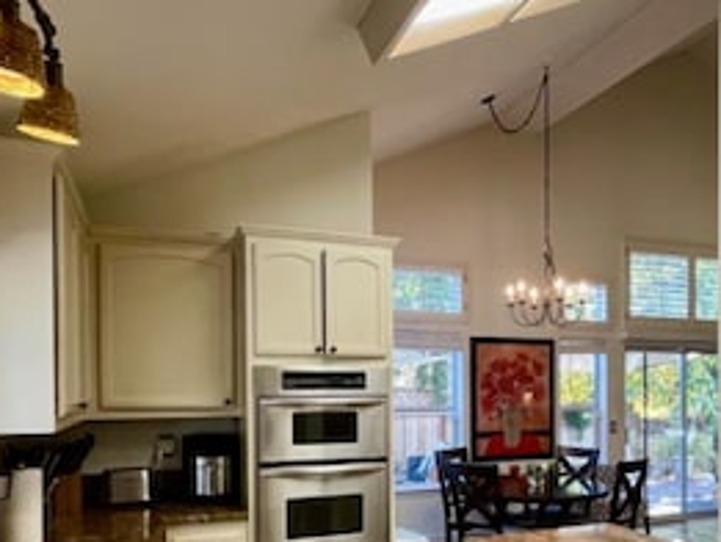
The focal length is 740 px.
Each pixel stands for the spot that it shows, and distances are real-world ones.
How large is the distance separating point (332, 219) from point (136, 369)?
1270 millimetres

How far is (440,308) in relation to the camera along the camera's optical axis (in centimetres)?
680

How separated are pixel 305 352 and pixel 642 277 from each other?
4.87 metres

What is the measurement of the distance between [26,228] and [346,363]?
1492 mm

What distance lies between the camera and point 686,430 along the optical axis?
733 cm

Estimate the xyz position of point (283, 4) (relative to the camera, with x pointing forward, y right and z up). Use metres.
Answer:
(2.53, -0.20, 0.78)

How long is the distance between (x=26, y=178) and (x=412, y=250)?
163 inches

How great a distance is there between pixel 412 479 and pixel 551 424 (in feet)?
4.73

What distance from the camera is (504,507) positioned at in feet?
17.1

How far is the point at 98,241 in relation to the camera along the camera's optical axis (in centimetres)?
391

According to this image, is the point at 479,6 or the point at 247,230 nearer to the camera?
the point at 479,6

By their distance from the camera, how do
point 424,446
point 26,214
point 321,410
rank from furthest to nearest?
1. point 424,446
2. point 321,410
3. point 26,214

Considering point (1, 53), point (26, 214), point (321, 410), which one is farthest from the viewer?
point (321, 410)

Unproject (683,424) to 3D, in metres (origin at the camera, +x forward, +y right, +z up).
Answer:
(7.33, 3.45, -1.62)

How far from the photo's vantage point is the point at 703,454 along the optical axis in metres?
7.31

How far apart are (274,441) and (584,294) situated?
4.39m

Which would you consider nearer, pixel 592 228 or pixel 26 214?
pixel 26 214

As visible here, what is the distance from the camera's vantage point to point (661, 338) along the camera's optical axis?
733 centimetres

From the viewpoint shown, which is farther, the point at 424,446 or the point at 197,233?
the point at 424,446

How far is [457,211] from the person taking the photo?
6.95 meters

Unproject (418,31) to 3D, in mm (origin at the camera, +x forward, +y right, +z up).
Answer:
(2929, 245, 851)

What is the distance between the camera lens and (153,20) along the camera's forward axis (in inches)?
95.4

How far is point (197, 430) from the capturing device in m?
4.27
